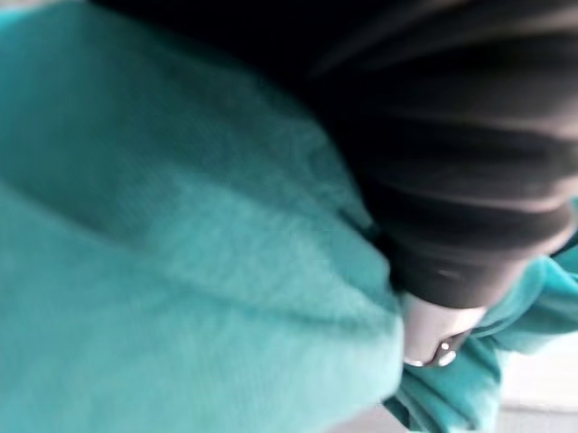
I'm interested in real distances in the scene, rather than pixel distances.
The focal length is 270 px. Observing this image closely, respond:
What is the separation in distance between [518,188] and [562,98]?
0.019 metres

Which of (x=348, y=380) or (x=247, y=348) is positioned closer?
(x=247, y=348)

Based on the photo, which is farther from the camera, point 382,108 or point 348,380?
point 348,380

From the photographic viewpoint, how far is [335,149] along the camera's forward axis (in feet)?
0.241

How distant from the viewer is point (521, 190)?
0.062m

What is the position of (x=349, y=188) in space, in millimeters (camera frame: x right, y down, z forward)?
(15, -10, 76)

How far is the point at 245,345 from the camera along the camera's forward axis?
0.063 m

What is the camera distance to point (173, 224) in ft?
0.185

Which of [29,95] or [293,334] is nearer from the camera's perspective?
[29,95]

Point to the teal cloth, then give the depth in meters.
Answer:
(181, 271), 0.058 meters

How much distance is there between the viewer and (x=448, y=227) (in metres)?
0.069

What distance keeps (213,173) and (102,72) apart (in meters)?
0.030

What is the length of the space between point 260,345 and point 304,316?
1.8cm

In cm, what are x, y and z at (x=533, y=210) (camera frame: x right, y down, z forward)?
(5.8, -0.3, 6.6)

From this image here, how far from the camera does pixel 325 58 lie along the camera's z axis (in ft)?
0.215

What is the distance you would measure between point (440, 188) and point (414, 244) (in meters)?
0.018

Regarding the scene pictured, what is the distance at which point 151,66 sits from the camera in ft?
0.208

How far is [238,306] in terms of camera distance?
0.219ft
